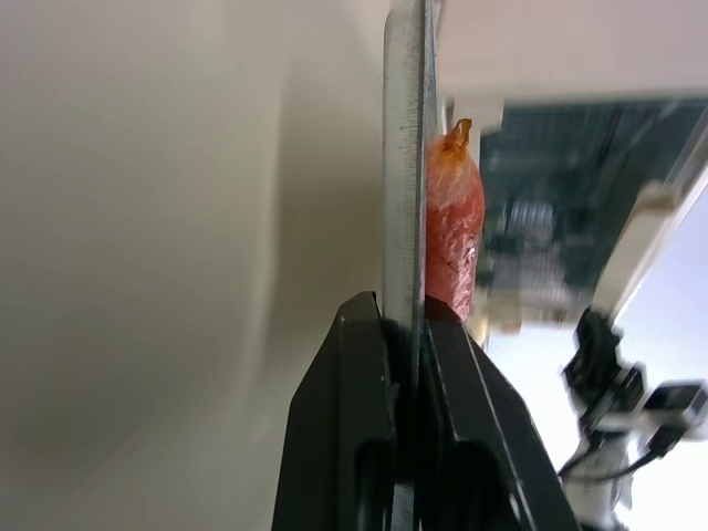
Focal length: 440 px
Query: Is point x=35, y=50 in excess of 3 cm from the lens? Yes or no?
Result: Yes
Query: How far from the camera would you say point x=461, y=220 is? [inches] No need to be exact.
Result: 4 in
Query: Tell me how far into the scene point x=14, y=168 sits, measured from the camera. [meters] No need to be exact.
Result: 0.06 m
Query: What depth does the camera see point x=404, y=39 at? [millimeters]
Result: 73 mm
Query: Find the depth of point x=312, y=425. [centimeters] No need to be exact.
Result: 6 cm
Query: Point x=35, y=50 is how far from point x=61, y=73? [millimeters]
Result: 4 mm
